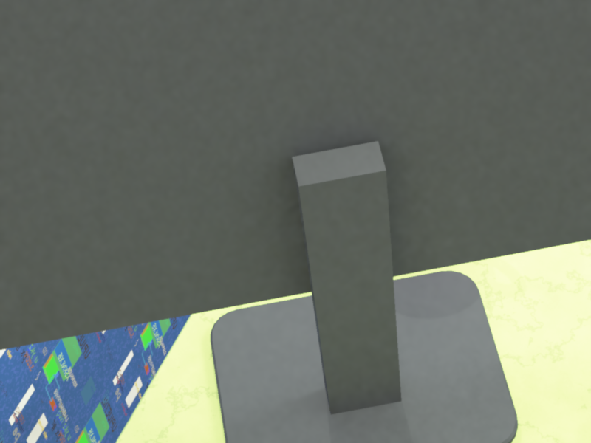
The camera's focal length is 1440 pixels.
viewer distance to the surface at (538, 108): 90.6 centimetres
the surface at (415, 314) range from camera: 114.6 centimetres
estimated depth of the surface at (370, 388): 107.6 centimetres
